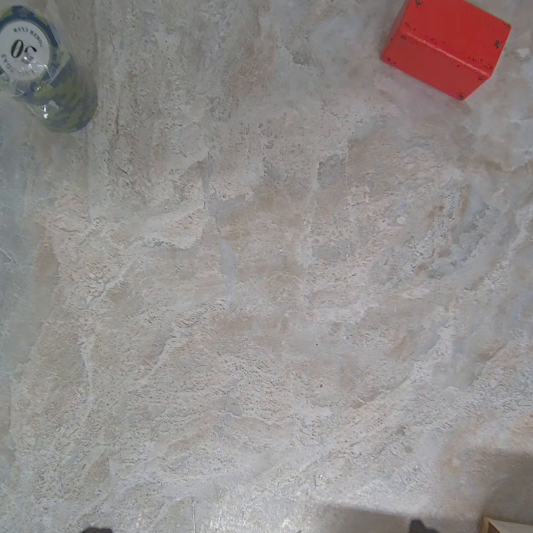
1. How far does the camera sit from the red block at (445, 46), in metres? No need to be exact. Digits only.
0.21
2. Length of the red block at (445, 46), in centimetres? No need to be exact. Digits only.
6
